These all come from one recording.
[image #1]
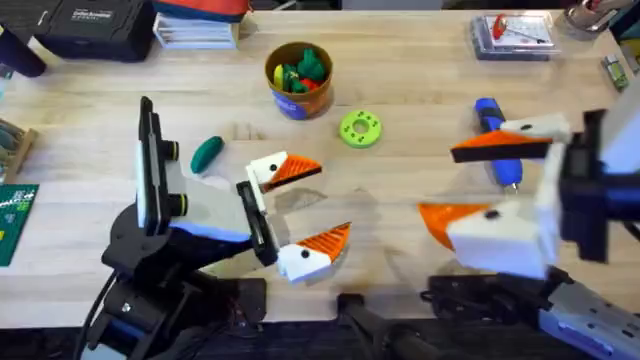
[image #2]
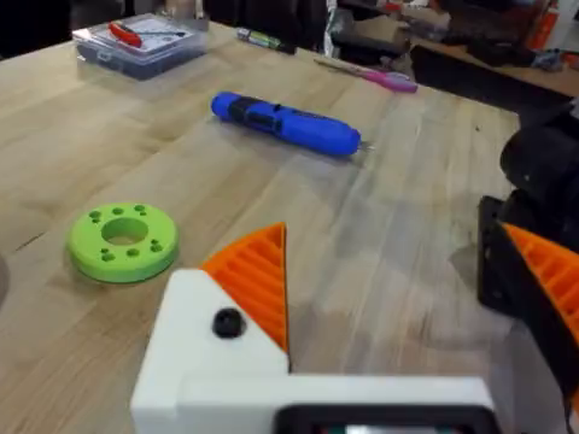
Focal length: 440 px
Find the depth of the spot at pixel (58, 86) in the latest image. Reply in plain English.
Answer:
Along the camera's viewing axis, the spot at pixel (58, 86) in the latest image is 61.4 centimeters out.
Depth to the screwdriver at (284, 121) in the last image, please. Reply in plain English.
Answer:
Along the camera's viewing axis, the screwdriver at (284, 121) in the last image is 57.8 centimeters out.
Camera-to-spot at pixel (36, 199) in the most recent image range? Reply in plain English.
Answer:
From where the picture was taken, the spot at pixel (36, 199) in the most recent image is about 42.0 centimeters away.
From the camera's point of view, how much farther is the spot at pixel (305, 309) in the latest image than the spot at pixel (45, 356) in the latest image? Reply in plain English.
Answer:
From the camera, the spot at pixel (305, 309) in the latest image is more distant than the spot at pixel (45, 356) in the latest image by 7.7 centimeters.
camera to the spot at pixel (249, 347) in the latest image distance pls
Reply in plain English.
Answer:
The distance from the camera to the spot at pixel (249, 347) in the latest image is 15.0 centimeters.
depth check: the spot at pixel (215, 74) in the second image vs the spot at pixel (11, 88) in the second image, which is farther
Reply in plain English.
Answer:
When the spot at pixel (215, 74) in the second image and the spot at pixel (11, 88) in the second image are compared by camera distance, the farther is the spot at pixel (215, 74) in the second image.
